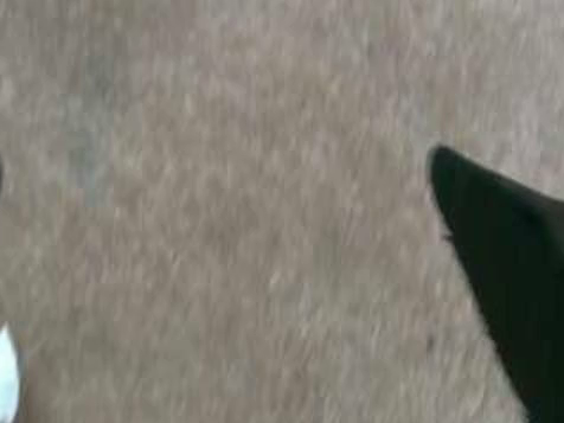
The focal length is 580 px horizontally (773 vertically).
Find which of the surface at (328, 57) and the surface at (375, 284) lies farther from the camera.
surface at (328, 57)
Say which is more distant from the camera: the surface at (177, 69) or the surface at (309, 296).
surface at (177, 69)
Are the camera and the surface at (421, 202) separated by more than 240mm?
Yes
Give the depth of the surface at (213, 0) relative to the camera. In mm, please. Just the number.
339
